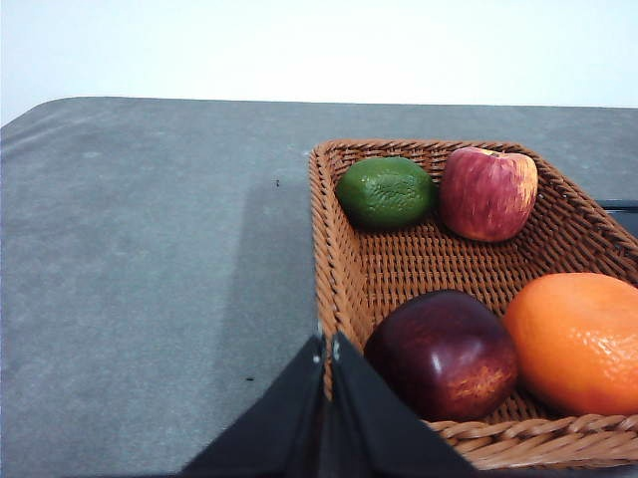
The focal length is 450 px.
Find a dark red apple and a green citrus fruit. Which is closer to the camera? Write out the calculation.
Dark red apple: pixel (444, 353), depth ≈ 19.1 cm
Green citrus fruit: pixel (386, 191), depth ≈ 34.5 cm
Comparison: 19.1 < 34.5
Closer: dark red apple
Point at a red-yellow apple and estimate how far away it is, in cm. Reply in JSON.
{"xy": [488, 193], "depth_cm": 32.8}
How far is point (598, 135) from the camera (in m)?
0.631
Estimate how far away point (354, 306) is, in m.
0.258
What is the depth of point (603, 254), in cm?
29.0
